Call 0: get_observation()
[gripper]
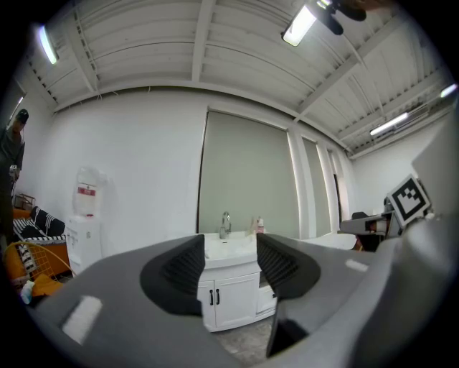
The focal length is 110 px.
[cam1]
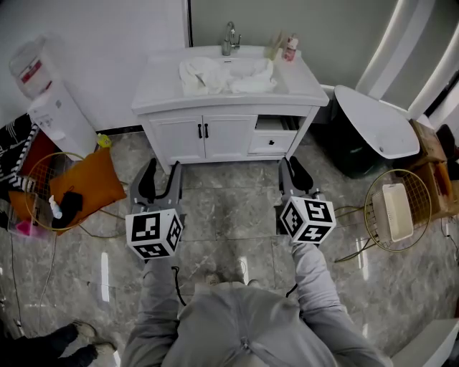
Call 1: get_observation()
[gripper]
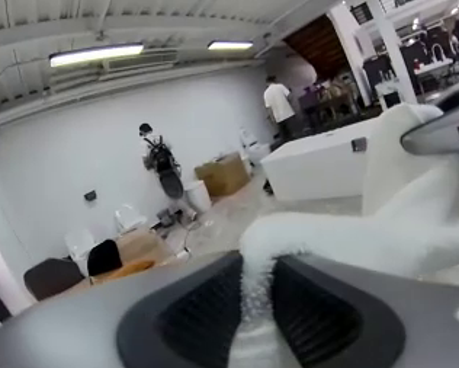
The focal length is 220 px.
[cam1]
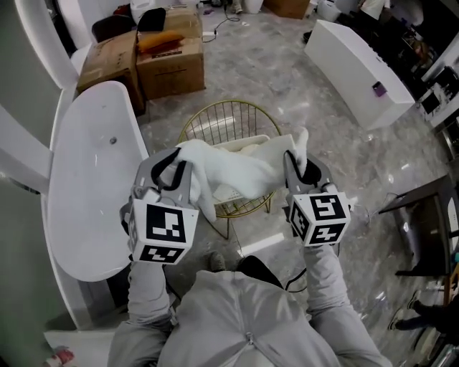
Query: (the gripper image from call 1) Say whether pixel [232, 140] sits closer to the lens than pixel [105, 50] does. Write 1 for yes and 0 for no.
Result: 0
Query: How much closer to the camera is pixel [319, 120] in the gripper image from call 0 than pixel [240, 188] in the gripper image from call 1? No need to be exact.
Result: 7 feet.
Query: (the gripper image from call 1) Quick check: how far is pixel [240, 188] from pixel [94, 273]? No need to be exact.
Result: 10 feet.
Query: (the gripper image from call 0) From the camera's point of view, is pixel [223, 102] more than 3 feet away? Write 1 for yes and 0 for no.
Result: 1
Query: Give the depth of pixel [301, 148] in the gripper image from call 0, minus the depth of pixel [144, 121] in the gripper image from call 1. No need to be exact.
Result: -7 feet.
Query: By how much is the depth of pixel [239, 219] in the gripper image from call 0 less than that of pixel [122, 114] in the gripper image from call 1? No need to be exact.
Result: 8 feet.
